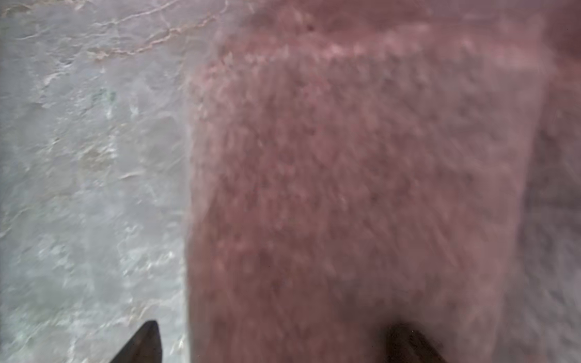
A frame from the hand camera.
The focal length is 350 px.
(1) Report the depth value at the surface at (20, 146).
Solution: around 15.2 cm
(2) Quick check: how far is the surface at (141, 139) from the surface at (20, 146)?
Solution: around 6.2 cm
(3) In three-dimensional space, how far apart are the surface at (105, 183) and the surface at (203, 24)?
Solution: around 7.6 cm
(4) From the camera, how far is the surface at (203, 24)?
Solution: around 13.3 cm
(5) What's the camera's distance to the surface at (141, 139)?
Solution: around 14.1 cm
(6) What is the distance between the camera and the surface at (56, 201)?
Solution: around 15.1 cm
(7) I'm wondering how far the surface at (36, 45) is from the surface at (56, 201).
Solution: around 6.6 cm
